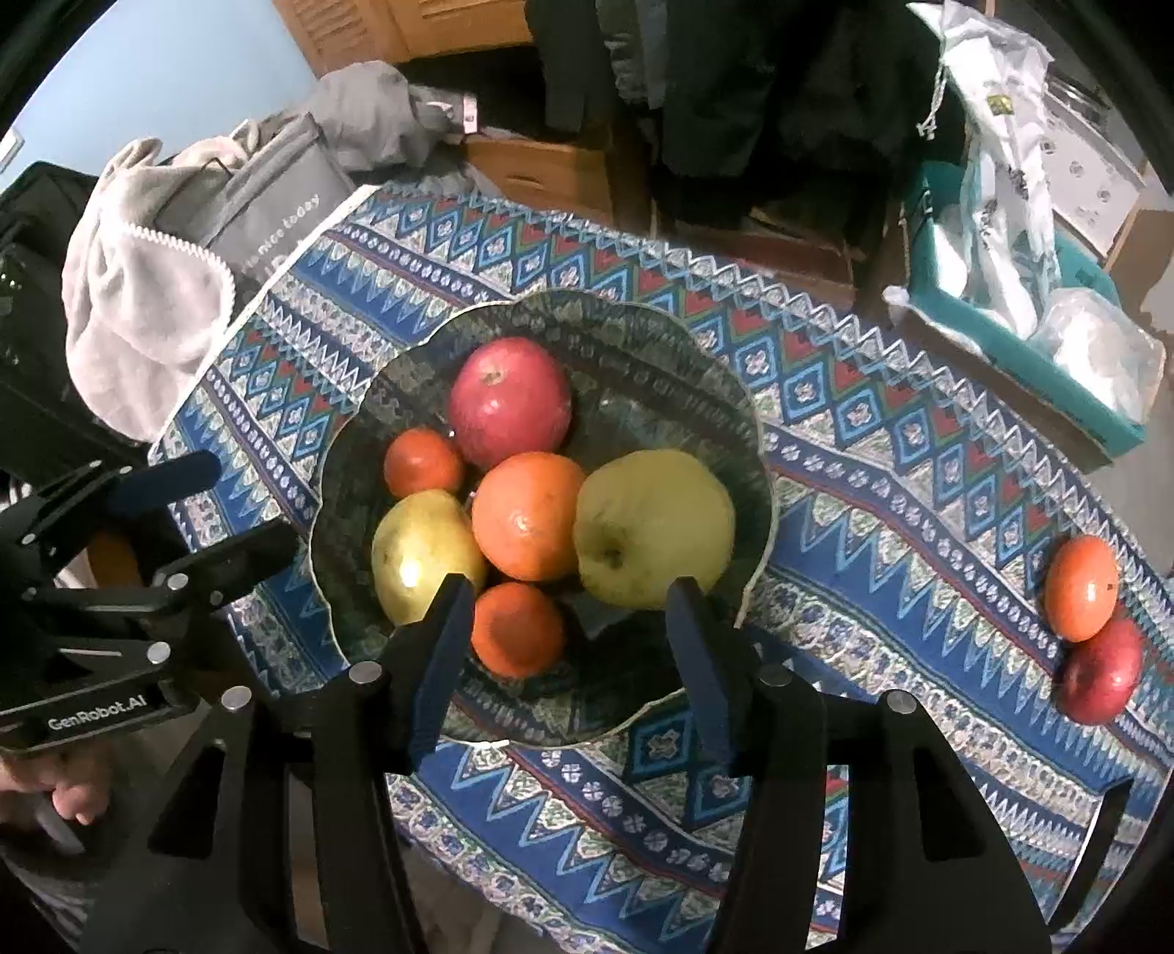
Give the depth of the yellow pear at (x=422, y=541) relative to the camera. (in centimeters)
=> 20.1 centimeters
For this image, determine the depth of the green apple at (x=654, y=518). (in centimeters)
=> 16.2 centimeters
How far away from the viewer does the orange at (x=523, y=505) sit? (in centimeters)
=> 20.2 centimeters
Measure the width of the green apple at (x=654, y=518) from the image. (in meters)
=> 0.063 meters
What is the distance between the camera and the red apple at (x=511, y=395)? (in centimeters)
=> 22.5 centimeters
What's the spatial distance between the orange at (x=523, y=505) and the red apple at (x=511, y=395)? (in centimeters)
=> 5.9 centimeters
